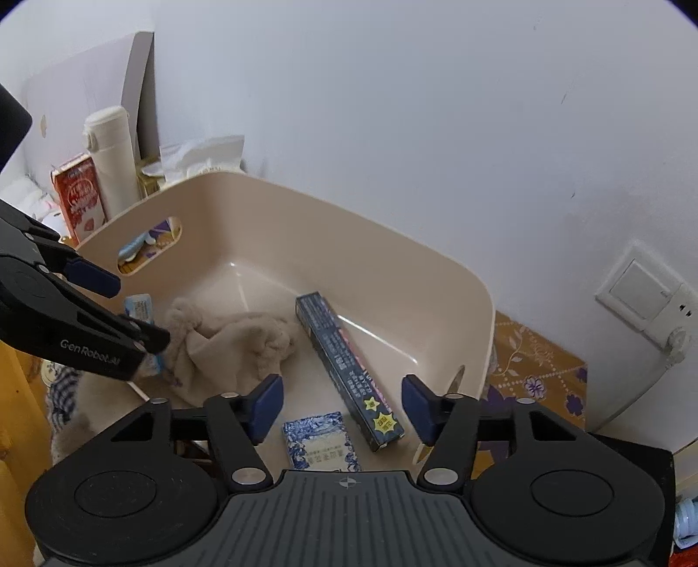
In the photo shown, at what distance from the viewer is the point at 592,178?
25.0 centimetres

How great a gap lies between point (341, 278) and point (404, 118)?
19.3 centimetres

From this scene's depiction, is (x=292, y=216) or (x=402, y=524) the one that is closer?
(x=402, y=524)

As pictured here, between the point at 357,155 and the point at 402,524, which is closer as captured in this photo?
the point at 402,524

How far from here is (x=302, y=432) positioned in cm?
21.0

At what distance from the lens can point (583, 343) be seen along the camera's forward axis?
0.35 meters

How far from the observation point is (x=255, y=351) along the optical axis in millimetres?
229

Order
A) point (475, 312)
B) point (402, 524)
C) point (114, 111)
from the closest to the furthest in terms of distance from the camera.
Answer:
point (402, 524) < point (475, 312) < point (114, 111)

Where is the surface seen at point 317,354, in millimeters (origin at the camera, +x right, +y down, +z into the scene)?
(-23, 46, 276)

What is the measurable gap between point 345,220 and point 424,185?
0.14m

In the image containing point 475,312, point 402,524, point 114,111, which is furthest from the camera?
point 114,111

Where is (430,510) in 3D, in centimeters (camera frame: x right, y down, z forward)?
(1.5, 3.7, 4.6)

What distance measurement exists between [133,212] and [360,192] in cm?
26.7

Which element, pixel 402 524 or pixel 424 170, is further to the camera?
pixel 424 170

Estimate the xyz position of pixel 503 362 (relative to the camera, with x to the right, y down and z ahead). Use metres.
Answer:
(0.170, 0.065, 0.311)

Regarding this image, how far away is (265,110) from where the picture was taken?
0.37 metres

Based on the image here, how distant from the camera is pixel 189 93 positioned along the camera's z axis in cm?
39.4

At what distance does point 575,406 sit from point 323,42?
19.86 inches

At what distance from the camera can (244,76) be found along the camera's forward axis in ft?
1.13

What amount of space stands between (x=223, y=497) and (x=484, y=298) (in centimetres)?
21.5

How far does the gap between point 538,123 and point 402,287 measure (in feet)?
0.74

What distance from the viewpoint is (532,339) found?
1.116ft

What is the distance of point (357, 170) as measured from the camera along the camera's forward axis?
375mm
